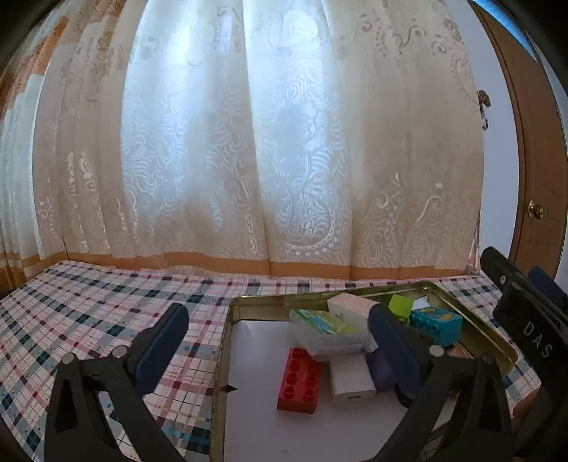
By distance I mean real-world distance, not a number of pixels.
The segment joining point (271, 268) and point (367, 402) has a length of 11.3 in.
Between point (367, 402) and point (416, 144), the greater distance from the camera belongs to point (416, 144).
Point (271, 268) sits 15.7 in from the camera.
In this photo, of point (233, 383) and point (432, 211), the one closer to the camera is point (233, 383).
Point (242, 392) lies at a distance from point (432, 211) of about 15.9 in.
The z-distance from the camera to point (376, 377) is 6.0 in.
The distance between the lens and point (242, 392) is 6.3 in.
